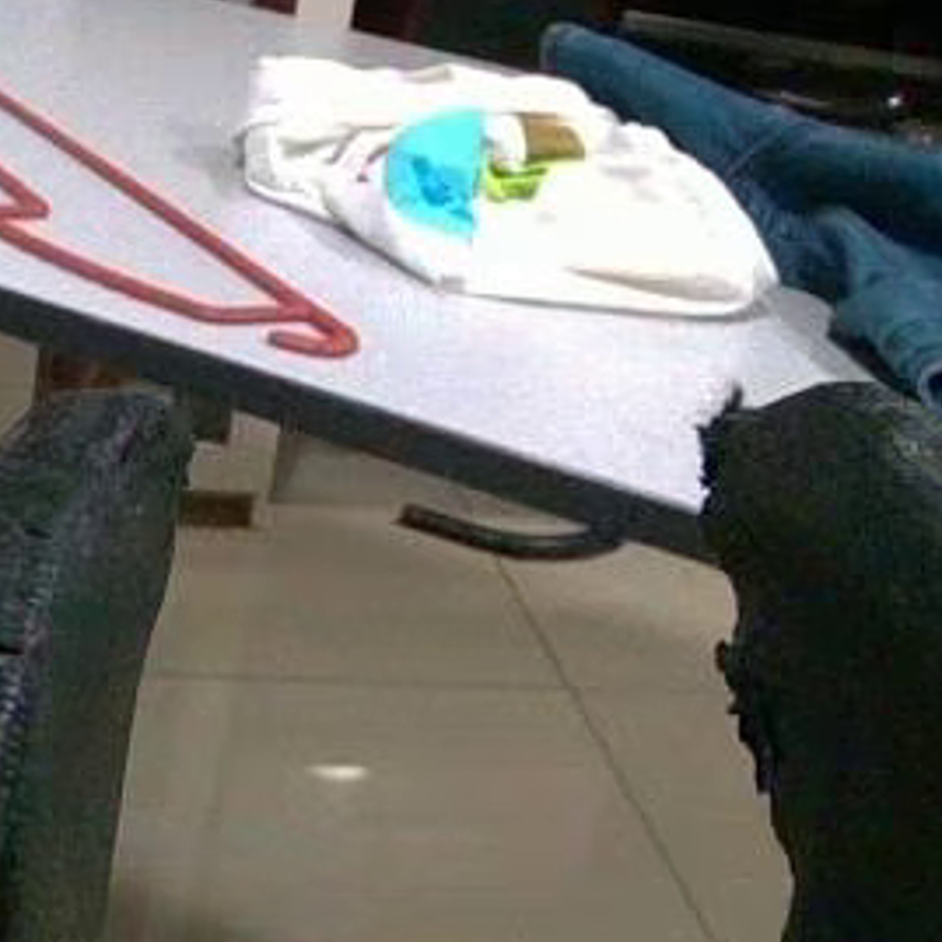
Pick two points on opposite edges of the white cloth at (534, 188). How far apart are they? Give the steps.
Physical span: about 22.6 cm
Edges: (241, 148), (747, 218)
Span in pixels = sqrt((747 - 241)^2 + (218 - 148)^2) = 511 px
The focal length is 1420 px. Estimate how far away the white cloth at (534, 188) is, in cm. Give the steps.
Depth = focal length * physical span / span in pixels = 1420 * 22.6 / 511 = 62.8 cm
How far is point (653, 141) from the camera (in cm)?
59.2
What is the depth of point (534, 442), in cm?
43.0
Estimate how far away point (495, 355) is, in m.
0.498
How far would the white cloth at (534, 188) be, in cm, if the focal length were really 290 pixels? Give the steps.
Depth = focal length * physical span / span in pixels = 290 * 22.6 / 511 = 12.8 cm
